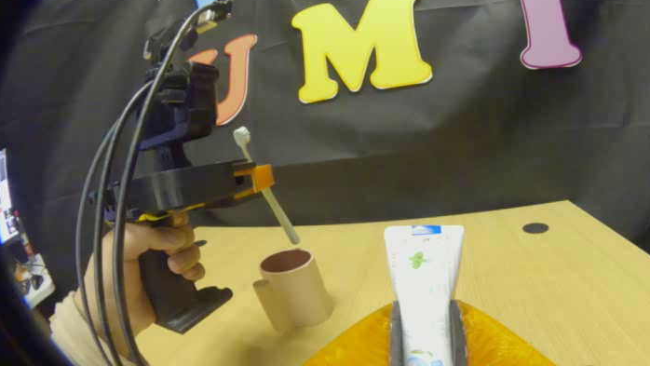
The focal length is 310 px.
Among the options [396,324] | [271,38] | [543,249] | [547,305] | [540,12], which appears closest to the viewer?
[396,324]

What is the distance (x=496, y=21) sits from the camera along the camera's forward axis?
500 millimetres

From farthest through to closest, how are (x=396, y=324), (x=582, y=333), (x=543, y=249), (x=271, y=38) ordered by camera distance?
(x=271, y=38), (x=543, y=249), (x=582, y=333), (x=396, y=324)

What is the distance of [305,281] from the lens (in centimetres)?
35.9

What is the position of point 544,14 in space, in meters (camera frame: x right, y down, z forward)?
(0.441, -0.439, 0.422)

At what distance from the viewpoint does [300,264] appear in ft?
1.315

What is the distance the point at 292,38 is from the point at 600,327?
0.977m

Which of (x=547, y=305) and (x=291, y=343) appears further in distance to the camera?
(x=291, y=343)

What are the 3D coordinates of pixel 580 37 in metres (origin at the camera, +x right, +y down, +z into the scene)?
(0.528, -0.382, 0.399)

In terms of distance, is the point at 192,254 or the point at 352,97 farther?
the point at 352,97

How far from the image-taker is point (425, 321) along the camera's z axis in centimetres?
11.9

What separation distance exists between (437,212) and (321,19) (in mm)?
682

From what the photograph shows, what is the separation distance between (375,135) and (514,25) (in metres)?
0.454

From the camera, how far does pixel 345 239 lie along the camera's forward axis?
661 mm

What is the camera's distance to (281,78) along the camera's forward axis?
0.815 m

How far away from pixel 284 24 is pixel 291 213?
2.072 feet

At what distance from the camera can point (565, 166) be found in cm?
51.7

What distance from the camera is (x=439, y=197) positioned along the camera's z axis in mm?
683

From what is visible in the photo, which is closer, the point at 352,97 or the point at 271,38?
the point at 352,97

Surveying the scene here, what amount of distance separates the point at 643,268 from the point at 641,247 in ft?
1.349

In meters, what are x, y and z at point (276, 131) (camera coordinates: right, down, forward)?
(-0.147, -0.161, 0.843)

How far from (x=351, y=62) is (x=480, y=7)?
361 millimetres

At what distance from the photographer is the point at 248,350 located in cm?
33.3
